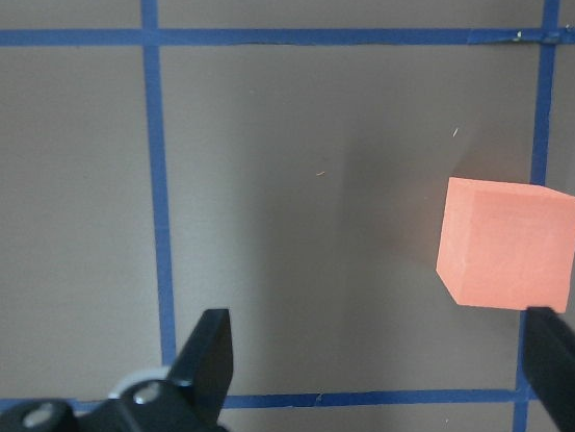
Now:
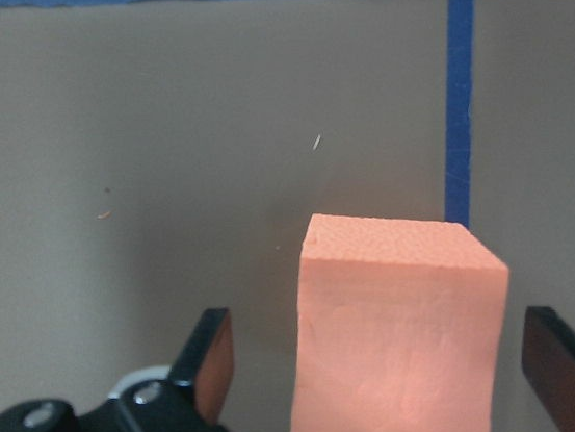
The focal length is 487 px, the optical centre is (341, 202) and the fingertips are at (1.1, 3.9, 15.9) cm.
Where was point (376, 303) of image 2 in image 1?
[512, 217]
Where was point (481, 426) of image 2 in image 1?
[565, 288]
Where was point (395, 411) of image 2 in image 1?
[518, 278]
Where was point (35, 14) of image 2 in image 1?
[293, 49]
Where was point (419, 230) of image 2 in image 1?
[519, 186]
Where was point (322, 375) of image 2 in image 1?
[481, 256]
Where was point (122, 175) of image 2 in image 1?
[334, 149]
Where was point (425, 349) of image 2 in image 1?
[537, 243]
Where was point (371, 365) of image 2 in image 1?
[507, 252]
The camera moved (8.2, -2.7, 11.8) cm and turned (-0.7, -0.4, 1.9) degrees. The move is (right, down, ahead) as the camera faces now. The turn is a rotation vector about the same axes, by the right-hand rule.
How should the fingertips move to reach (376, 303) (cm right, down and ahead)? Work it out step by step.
In image 1: (512, 217)
Lens distortion: small
Without the rotation = (512, 217) rotated by (0.7, 0.4, -1.9) degrees = (516, 205)
Disparity in x = 516 - 376 = 140 px
Pixels from centre = 516 - 341 = 175 px
Depth = (focal length · move right - pixels from centre · move ahead) / disparity = (487 · 8.2 - 175 · 11.8) / 140 = (3993.4 - 2065) / 140 = 1928.4 / 140 = 13.8 cm
Right of the camera = (x - centre x) · depth / focal length = (376 - 341) · 13.8 / 487 = 1.0 cm
Down from the camera = (y - centre y) · depth / focal length = (303 - 202) · 13.8 / 487 = 2.9 cm
From the fingertips = (right, down, depth) - fingertips = (1.0, 2.9, 13.8) - (1.1, 3.9, 15.9) = (-0.1, -1.0, -2.1) cm
Between the fingers? maybe
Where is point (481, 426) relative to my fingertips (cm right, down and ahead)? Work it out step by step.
In image 1: (565, 288)
Lens distortion: small
Without the rotation = (565, 288) rotated by (0.7, 0.4, -1.9) degrees = (571, 275)
Disparity in y = 275 - 426 = -151 px
Pixels from centre = 275 - 202 = 73 px
Depth = (focal length · move down - pixels from centre · move ahead) / disparity = (487 · (-2.7) - 73 · 11.8) / (-151) = (-1314.9 - 861.4) / (-151) = -2176.3 / (-151) = 14.4 cm
Right of the camera = (x - centre x) · depth / focal length = (481 - 341) · 14.4 / 487 = 4.1 cm
Down from the camera = (y - centre y) · depth / focal length = (426 - 202) · 14.4 / 487 = 6.6 cm
From the fingertips = (right, down, depth) - fingertips = (4.1, 6.6, 14.4) - (1.1, 3.9, 15.9) = (3.0, 2.7, -1.5) cm
Between the fingers? no
